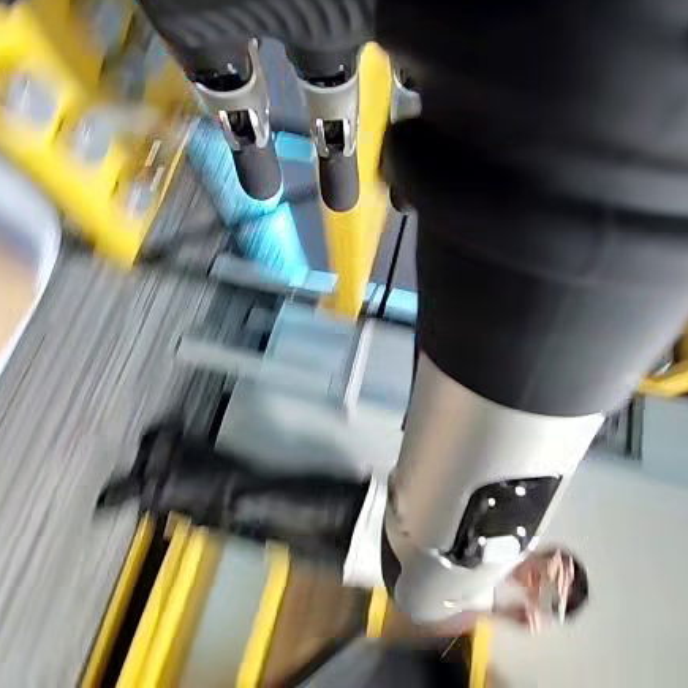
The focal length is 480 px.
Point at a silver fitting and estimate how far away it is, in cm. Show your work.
Position in the image: (250, 102)
Edge pixels: (206, 105), (267, 91)
Size in the image = √((267 - 206)² + (105 - 91)²) = 63 px
True size ≈ 2.0 cm
Distance = focal length × true size / size in the image = 480 × 2.0 / 63 = 15.2 cm
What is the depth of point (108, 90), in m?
0.708
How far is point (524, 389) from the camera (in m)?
0.088
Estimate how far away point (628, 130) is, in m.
0.061
